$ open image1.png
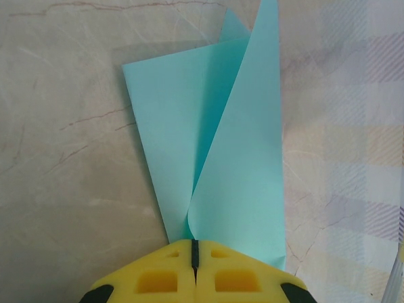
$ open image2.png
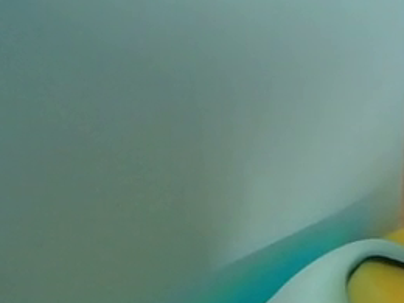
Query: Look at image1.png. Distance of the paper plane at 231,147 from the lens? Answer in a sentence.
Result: The distance between the lens and the paper plane at 231,147 is 11 centimetres.
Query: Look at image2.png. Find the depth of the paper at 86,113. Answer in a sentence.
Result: The paper at 86,113 has a depth from the camera of 7 centimetres.
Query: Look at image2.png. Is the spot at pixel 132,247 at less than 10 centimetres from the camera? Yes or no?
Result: Yes
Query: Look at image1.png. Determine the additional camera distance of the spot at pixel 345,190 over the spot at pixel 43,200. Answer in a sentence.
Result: The extra depth of the spot at pixel 345,190 over the spot at pixel 43,200 is 18 centimetres.
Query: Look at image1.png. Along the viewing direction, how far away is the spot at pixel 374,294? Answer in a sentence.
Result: The distance between the camera and the spot at pixel 374,294 comes out to 38 centimetres.
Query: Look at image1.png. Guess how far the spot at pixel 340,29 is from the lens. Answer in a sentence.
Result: The camera sees the spot at pixel 340,29 at a depth of 20 centimetres.
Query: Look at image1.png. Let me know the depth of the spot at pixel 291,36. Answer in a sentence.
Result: The distance between the lens and the spot at pixel 291,36 is 15 centimetres.
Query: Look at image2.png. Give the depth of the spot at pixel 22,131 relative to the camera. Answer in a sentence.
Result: The camera depth at the spot at pixel 22,131 is 6 centimetres.
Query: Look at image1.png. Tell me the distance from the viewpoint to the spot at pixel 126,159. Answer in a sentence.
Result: The camera is separated from the spot at pixel 126,159 by 8 centimetres.
